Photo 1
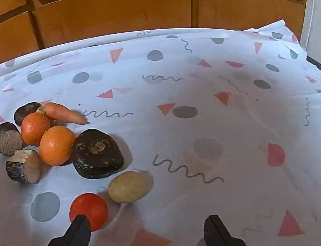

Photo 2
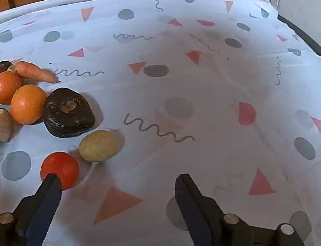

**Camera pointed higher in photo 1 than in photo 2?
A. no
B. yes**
B.

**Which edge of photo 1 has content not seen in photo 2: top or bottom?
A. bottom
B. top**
B.

